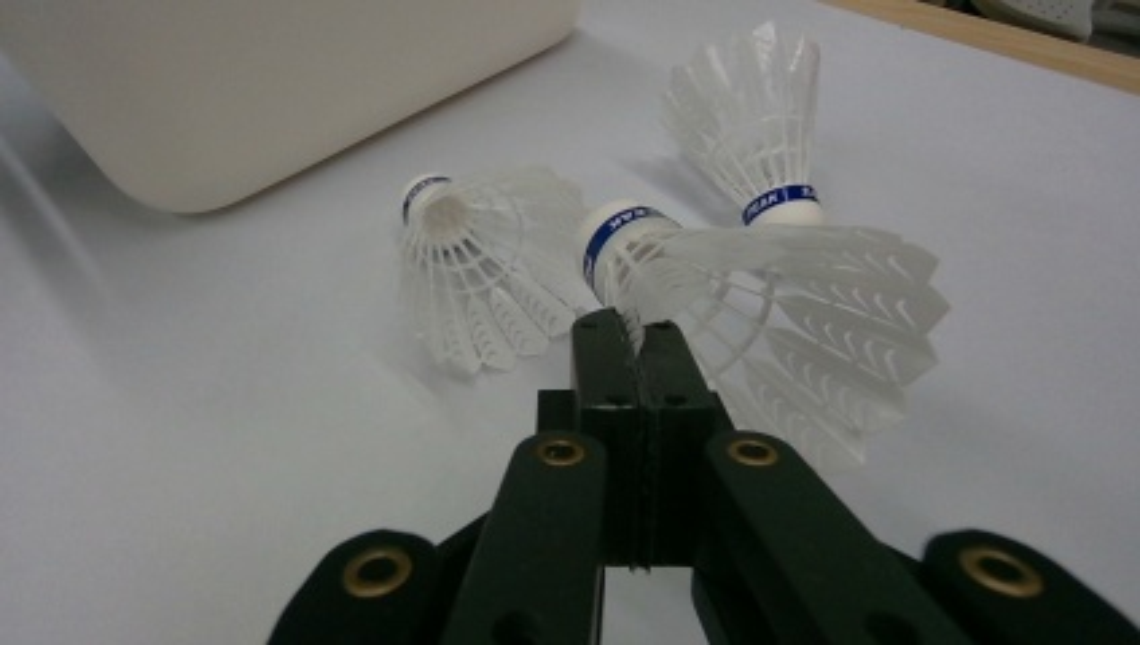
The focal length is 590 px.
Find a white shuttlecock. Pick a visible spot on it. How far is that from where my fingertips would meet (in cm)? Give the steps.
Where the fingertips would meet: at (615, 355), depth ≈ 11.2 cm
White shuttlecock: at (493, 294), depth ≈ 20.0 cm
Forward = object depth − fingertip depth = 20.0 − 11.2 = 8.8 cm
Right of the fingertips ≈ -3.5 cm
Down from the fingertips ≈ -1.6 cm
Straight-line distance = √(forward² + right² + down²) = √(8.8² + (-3.5)² + (-1.6)²) = 9.6 cm
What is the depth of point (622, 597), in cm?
14.0
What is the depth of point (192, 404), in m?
0.180
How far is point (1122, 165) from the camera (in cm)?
24.1
